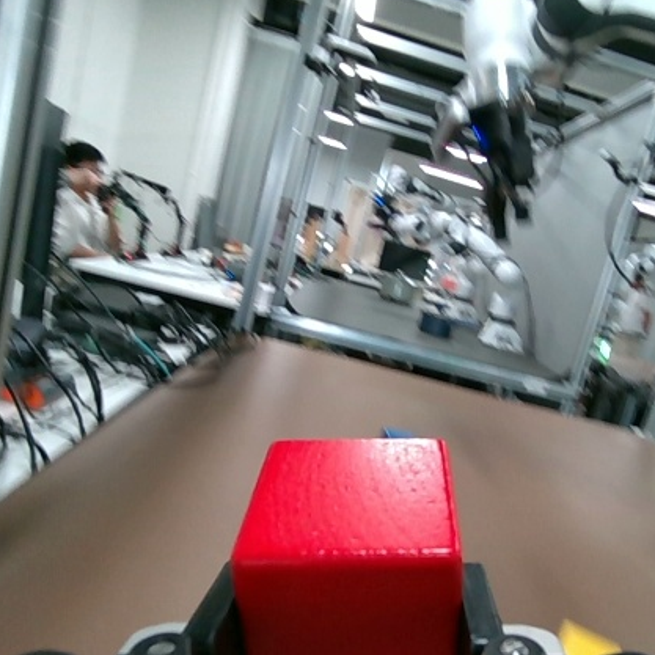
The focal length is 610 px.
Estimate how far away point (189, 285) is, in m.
2.364
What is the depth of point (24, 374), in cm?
81.0
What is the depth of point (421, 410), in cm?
132.5
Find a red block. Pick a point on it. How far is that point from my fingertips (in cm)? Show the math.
Where the fingertips would meet: at (353, 593), depth ≈ 16.4 cm
Red block: at (346, 553), depth ≈ 12.3 cm
Ahead = object depth − fingertip depth = 12.3 − 16.4 = -4.1 cm
Right of the fingertips ≈ 0.1 cm
Down from the fingertips ≈ -2.4 cm
Straight-line distance = √(ahead² + right² + down²) = √((-4.1)² + 0.1² + (-2.4)²) = 4.8 cm
